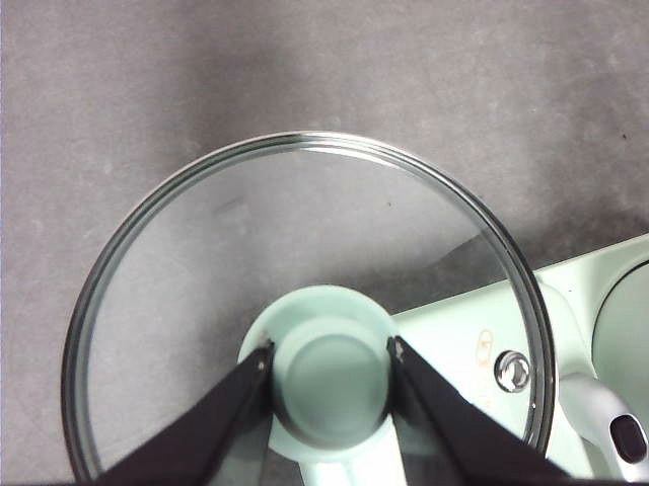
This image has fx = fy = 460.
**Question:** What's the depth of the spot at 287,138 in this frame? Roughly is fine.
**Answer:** The depth is 16 cm.

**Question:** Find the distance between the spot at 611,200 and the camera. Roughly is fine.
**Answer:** It's about 40 cm away.

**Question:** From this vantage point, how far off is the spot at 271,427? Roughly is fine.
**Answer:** Around 11 cm.

